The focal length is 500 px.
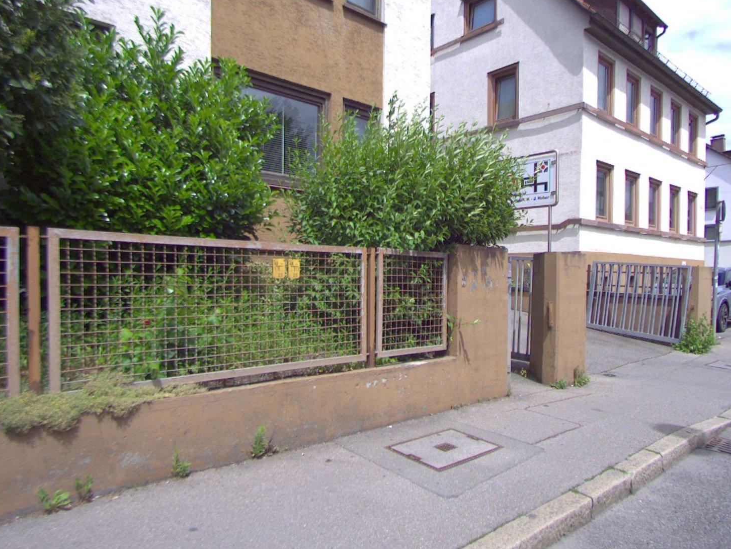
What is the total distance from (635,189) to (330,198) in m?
13.3

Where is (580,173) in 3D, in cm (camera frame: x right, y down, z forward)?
(554, -250, 1275)

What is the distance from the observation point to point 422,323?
4851 millimetres

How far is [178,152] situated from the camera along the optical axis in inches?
170

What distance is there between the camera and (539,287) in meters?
6.72

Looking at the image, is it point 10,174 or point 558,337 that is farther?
point 558,337

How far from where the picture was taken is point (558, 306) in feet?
20.4

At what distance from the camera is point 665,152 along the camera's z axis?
53.4ft

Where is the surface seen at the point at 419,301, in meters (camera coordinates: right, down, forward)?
(0.55, 0.26, 5.02)

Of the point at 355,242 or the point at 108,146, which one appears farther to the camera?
the point at 355,242

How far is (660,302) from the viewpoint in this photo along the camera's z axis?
10.7 meters

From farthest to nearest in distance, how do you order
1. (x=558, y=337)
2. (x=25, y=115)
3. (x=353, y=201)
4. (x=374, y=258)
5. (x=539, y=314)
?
(x=539, y=314)
(x=558, y=337)
(x=353, y=201)
(x=374, y=258)
(x=25, y=115)

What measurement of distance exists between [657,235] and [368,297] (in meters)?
15.0

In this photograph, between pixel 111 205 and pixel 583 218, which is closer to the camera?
pixel 111 205

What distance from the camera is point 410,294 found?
490 cm

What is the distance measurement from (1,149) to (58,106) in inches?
20.1

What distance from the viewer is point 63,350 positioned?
349cm

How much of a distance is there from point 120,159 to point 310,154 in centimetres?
188

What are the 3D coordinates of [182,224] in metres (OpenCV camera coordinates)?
(-1.55, -0.41, 4.28)

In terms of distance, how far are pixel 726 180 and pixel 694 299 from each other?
34.1 meters

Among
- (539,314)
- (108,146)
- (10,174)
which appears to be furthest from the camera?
(539,314)

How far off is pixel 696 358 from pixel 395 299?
6.93 meters

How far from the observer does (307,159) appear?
5639mm
